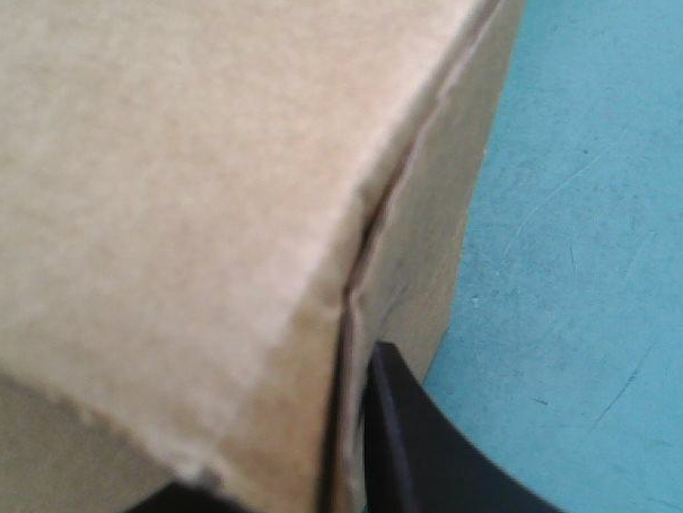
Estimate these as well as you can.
what depth is the spot at pixel (526, 105) at
Answer in metres.
0.281 metres
What's the depth of the spot at pixel (490, 418) in this frame? Answer in metres.
0.231 metres
Relative to the camera, is the spot at pixel (565, 122) farther off than the spot at pixel (680, 330)? Write 1 for yes and 0 for no.
1
Could you check if the spot at pixel (430, 366) is closer to the camera than 0.49 metres? Write 1 for yes and 0 for no.
1
